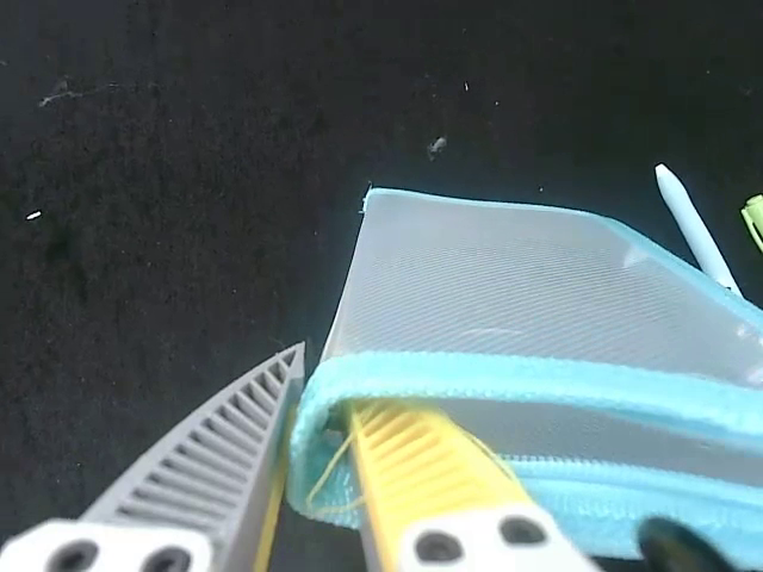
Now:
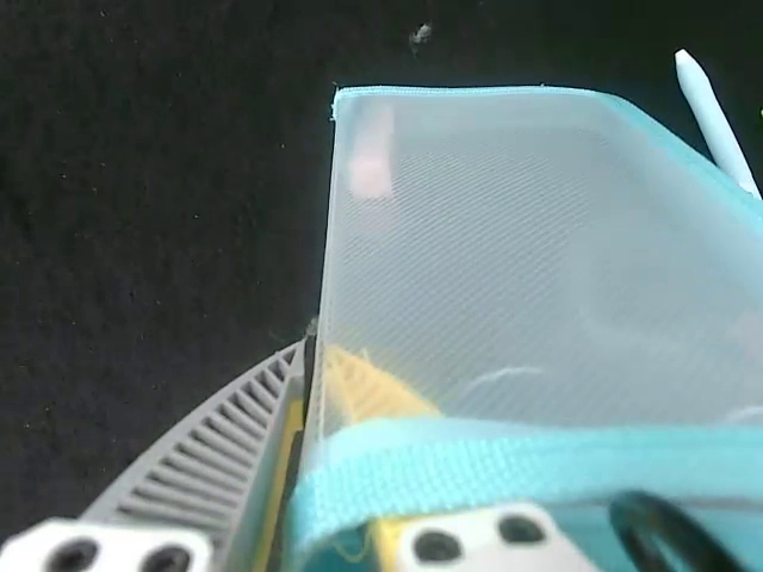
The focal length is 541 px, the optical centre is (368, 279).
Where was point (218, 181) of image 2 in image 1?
[257, 260]
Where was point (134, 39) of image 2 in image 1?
[195, 141]
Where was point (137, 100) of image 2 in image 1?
[193, 190]
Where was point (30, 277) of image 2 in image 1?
[81, 338]
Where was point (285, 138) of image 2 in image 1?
[317, 226]
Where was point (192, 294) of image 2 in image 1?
[224, 360]
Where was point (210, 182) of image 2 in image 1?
[249, 261]
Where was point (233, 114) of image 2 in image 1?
[273, 205]
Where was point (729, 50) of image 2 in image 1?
[704, 166]
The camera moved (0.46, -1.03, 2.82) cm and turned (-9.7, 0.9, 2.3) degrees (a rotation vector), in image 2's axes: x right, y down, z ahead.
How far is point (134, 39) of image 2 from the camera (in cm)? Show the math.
Match in image 1: (195, 141)
Lens distortion: small
With the camera's turn undone = (195, 141) rotated by (9.7, -0.9, -2.3) degrees = (167, 45)
Shift in x = 167 - 134 = 33 px
Pixels from centre = 167 - 368 = -201 px
Depth = (focal length × move right - pixels from centre × move ahead) / shift = (541 × 0.46 - (-201) × 2.82) / 33 = (248.86 - (-566.82)) / 33 = 815.68 / 33 = 24.7 cm
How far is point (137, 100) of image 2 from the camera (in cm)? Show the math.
Match in image 1: (193, 190)
Lens distortion: small
With the camera's turn undone = (193, 190) rotated by (9.7, -0.9, -2.3) degrees = (170, 99)
Shift in x = 170 - 137 = 33 px
Pixels from centre = 170 - 368 = -198 px
Depth = (focal length × move right - pixels from centre × move ahead) / shift = (541 × 0.46 - (-198) × 2.82) / 33 = (248.86 - (-558.36)) / 33 = 807.22 / 33 = 24.5 cm
